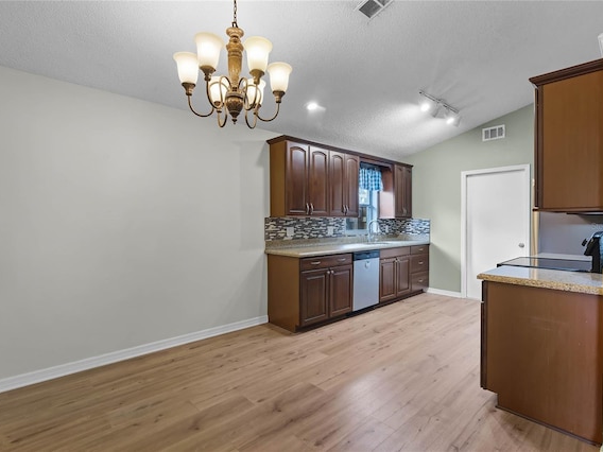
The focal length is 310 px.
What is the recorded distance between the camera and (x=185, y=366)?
267cm

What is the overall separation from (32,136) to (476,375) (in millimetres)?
4023

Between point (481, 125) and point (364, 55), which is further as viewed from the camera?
point (481, 125)

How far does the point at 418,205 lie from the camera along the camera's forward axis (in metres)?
5.64

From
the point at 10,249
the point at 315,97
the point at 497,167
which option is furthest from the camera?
the point at 497,167

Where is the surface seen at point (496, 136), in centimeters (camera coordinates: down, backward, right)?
(-135, -474, 291)

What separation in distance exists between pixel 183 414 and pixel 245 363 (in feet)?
2.57

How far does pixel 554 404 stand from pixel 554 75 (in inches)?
79.0

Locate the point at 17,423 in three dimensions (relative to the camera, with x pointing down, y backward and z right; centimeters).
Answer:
(125, -188, -180)

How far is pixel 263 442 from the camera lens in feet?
5.76

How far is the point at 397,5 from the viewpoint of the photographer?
2295mm

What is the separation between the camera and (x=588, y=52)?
3133mm

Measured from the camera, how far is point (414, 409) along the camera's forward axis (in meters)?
2.10

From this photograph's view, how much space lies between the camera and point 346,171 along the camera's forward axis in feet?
14.3

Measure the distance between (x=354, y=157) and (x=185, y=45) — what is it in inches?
108

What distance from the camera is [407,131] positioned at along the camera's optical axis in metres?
4.70

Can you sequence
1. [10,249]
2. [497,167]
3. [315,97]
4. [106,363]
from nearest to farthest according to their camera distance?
[10,249] < [106,363] < [315,97] < [497,167]

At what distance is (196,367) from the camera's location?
8.71 feet

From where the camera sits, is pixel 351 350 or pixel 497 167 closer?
pixel 351 350

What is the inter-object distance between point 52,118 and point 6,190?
663mm

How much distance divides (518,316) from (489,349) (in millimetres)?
315

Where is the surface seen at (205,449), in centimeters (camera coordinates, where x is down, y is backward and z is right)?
(124, -170, -54)

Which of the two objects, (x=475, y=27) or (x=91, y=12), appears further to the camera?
(x=475, y=27)
